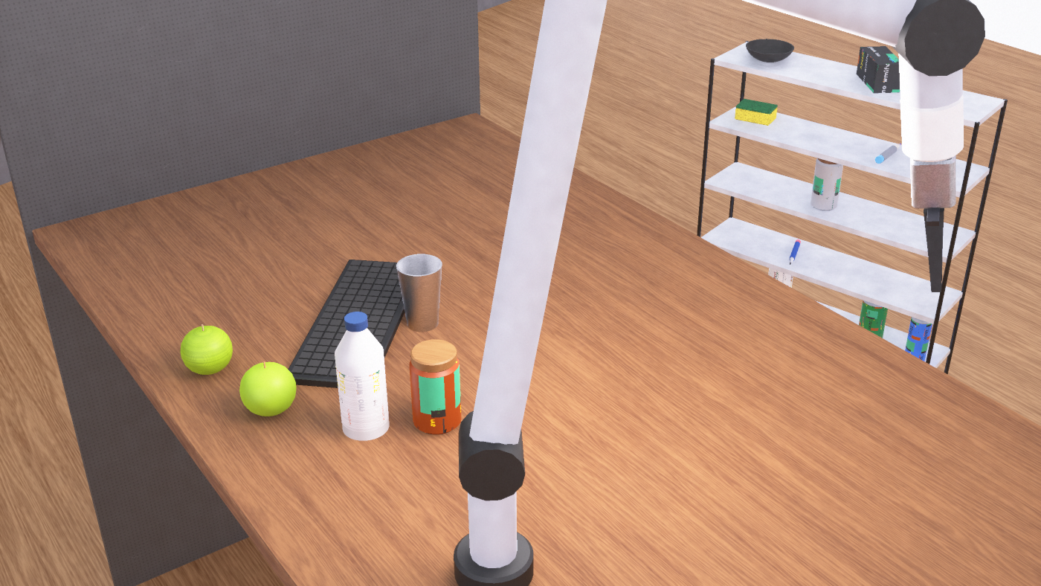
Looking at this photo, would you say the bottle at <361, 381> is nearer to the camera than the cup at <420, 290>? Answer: yep
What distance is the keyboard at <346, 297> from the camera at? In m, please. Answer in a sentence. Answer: The keyboard at <346, 297> is at a depth of 1.9 meters.
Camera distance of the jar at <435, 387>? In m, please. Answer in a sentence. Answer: Along the camera's viewing axis, the jar at <435, 387> is 1.5 meters out.
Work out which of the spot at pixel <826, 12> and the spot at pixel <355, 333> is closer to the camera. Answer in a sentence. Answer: Of the spot at pixel <826, 12> and the spot at pixel <355, 333>, the lower depth value goes to the spot at pixel <826, 12>.
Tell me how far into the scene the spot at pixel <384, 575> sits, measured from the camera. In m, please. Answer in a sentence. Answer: The camera sees the spot at pixel <384, 575> at a depth of 1.4 meters.
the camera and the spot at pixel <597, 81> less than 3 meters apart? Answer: nope
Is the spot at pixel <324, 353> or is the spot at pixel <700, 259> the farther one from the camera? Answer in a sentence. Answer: Seen from the camera, of the spot at pixel <324, 353> and the spot at pixel <700, 259> the further one is the spot at pixel <700, 259>.
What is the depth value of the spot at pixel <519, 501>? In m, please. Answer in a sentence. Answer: The spot at pixel <519, 501> is at a depth of 1.5 meters.
